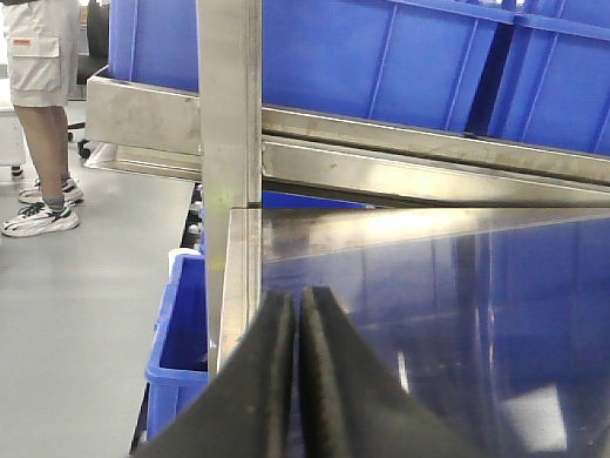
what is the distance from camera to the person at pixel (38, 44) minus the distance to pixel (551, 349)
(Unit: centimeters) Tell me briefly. The gap is 141.0 cm.
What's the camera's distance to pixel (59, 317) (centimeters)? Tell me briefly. Pixel (59, 317) sits about 184.0 cm away.
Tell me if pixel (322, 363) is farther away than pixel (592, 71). No.
